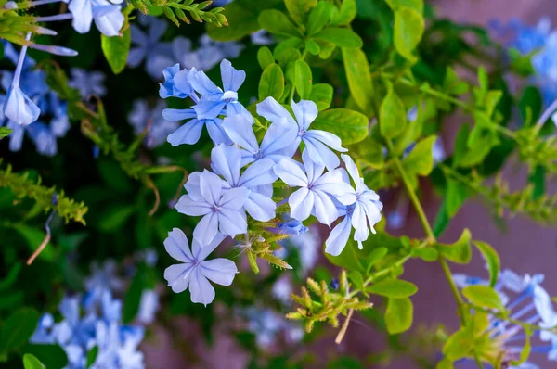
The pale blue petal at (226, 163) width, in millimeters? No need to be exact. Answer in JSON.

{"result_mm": 10}

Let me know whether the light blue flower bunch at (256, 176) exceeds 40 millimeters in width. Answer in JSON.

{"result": true}

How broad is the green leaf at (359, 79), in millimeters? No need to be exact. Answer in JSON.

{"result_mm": 10}

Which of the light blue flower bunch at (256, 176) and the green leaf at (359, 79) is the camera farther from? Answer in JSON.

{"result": "green leaf"}

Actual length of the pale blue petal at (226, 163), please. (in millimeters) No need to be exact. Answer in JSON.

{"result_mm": 15}

